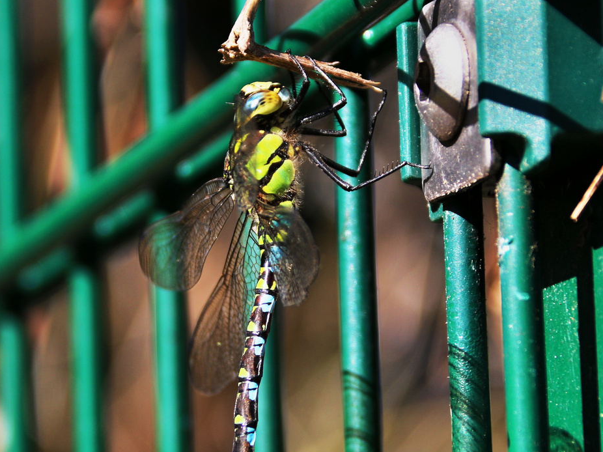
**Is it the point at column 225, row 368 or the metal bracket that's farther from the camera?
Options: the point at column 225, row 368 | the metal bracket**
the point at column 225, row 368

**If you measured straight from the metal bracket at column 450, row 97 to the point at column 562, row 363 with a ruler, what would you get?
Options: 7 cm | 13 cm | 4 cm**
4 cm

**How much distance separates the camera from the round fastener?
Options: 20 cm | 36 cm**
20 cm

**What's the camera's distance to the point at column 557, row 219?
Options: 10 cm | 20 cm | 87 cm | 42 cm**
20 cm

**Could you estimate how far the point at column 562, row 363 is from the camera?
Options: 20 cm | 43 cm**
20 cm

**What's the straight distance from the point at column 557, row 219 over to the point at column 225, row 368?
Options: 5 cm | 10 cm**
10 cm

